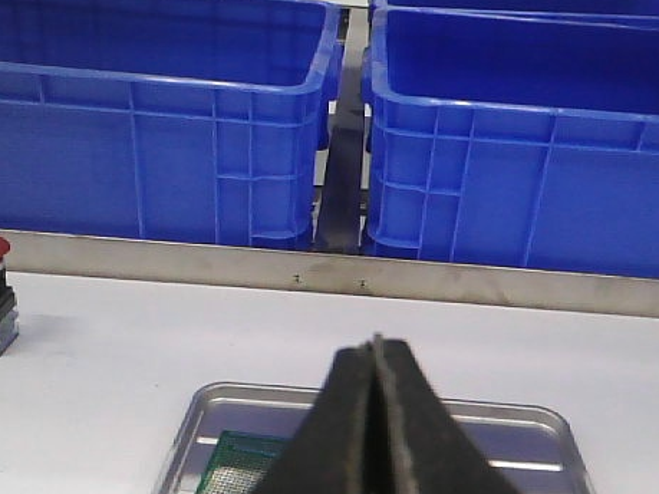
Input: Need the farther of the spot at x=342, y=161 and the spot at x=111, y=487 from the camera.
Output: the spot at x=342, y=161
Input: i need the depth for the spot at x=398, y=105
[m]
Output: 0.540 metres
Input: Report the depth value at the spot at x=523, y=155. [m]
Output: 0.552 metres
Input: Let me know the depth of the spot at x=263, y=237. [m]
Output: 0.609 metres
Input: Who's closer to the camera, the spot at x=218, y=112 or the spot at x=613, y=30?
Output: the spot at x=218, y=112
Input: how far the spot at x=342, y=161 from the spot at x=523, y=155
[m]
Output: 0.264 metres
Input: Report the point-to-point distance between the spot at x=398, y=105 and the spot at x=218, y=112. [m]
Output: 0.140 metres
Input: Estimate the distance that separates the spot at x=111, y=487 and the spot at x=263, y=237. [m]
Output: 0.260 metres
